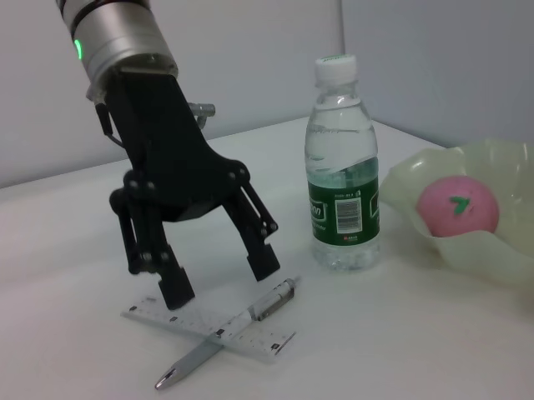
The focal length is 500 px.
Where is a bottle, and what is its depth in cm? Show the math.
Position in the image: (342, 147)
Edges: (339, 55), (344, 269)
Apparent span = √((344 − 339)² + (269 − 55)²) = 214 px
Real span ≈ 17.7 cm
Depth = focal length × real span ÷ apparent span = 500 × 17.7 ÷ 214 = 41.4 cm
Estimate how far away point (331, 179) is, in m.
0.399
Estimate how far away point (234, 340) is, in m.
0.367
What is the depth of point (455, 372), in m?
0.323
